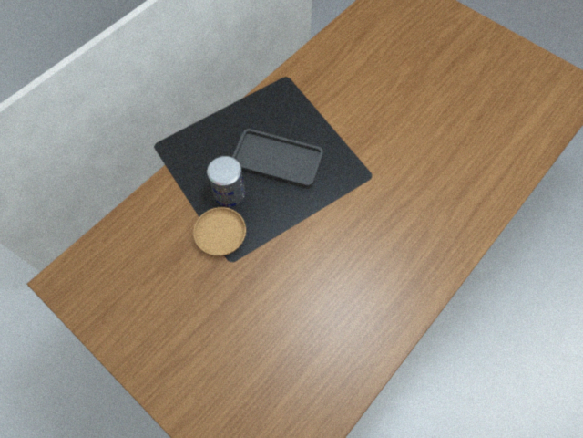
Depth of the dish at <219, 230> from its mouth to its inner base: 1.4 cm
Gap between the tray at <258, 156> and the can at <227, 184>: 3.1 cm
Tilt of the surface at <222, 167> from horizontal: 0°
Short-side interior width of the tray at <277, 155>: 10.0 cm
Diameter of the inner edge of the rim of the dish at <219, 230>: 11.4 cm
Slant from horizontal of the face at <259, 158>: 0°
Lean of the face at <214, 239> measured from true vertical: 90°
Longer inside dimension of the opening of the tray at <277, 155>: 19.5 cm
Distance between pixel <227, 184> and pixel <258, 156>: 17.9 cm
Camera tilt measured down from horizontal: 64°
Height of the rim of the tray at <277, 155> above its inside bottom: 1.3 cm
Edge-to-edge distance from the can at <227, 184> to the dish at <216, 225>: 1.0 cm
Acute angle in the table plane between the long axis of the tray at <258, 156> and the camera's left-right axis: 17°
